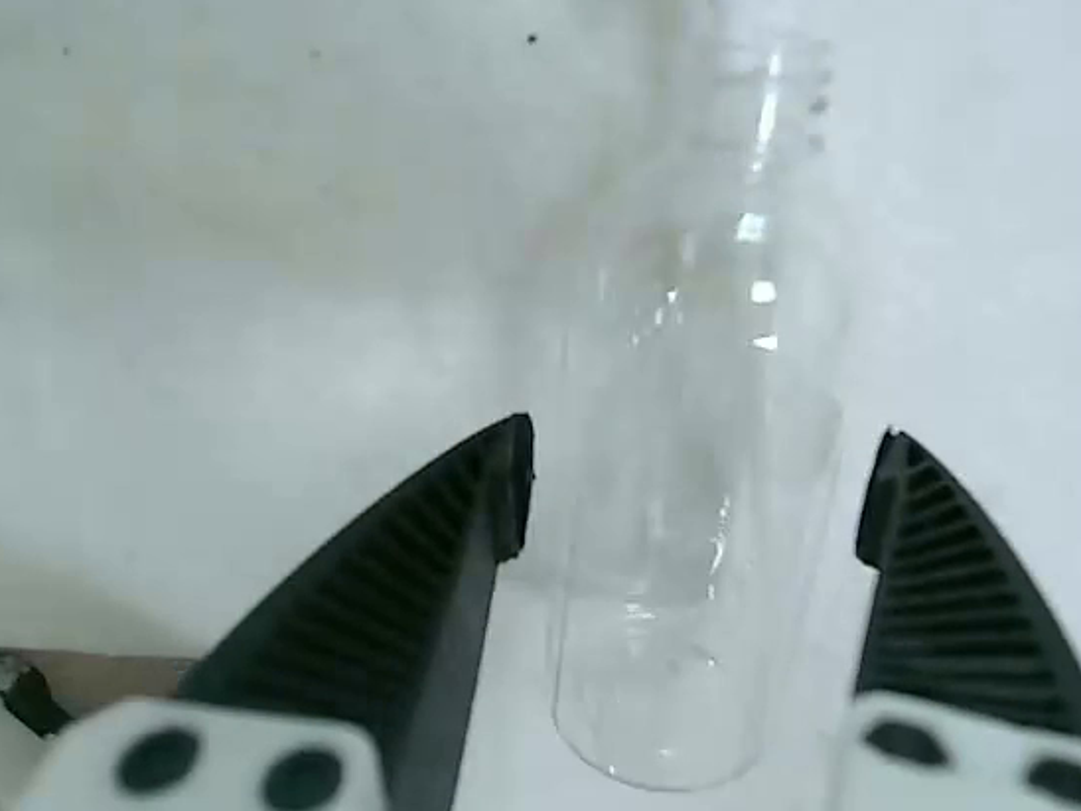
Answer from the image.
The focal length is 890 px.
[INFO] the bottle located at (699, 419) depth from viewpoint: 15 cm
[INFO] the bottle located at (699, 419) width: 5 cm
